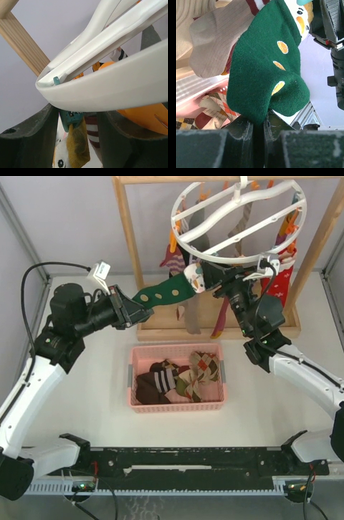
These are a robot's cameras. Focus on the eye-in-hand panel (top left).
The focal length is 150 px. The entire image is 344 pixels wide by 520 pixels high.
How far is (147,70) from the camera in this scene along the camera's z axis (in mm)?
64

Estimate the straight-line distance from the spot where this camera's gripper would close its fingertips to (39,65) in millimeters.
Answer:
223

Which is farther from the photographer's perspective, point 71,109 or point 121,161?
point 71,109

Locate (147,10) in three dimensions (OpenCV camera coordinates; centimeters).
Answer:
(4.5, -5.2, 10.8)

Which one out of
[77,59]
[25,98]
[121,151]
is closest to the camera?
[121,151]

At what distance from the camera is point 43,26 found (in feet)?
2.239

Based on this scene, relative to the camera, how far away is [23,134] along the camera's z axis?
0.064m

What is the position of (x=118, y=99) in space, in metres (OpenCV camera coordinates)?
(0.018, 0.008, 0.079)

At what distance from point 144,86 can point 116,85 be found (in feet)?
0.041

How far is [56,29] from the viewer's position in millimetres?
660

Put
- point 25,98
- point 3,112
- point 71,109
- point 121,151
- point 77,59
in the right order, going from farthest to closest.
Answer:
point 25,98, point 3,112, point 77,59, point 71,109, point 121,151

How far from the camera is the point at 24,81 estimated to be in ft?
2.633

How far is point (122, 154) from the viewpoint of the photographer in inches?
2.47

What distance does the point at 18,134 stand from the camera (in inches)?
2.59

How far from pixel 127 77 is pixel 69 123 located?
8.4 centimetres

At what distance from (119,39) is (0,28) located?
0.270 m

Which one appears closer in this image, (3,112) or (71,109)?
(71,109)

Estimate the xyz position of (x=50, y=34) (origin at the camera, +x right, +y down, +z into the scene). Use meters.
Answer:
(-0.156, -0.226, 0.689)

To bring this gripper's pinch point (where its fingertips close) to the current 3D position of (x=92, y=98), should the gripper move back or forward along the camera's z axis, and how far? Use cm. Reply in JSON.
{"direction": "back", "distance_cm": 6.3}

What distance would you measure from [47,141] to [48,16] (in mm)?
652

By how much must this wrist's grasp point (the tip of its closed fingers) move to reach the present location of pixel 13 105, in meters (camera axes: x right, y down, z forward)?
(-0.350, 0.093, 0.594)

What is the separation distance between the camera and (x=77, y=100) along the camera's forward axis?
0.094 m

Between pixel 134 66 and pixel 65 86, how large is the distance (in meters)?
0.044

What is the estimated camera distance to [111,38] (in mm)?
119

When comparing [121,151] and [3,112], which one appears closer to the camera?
[121,151]

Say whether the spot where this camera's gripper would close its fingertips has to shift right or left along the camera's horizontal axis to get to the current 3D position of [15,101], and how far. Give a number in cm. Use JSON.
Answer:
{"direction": "left", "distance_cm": 34.2}

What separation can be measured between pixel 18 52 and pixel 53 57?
17.21 inches
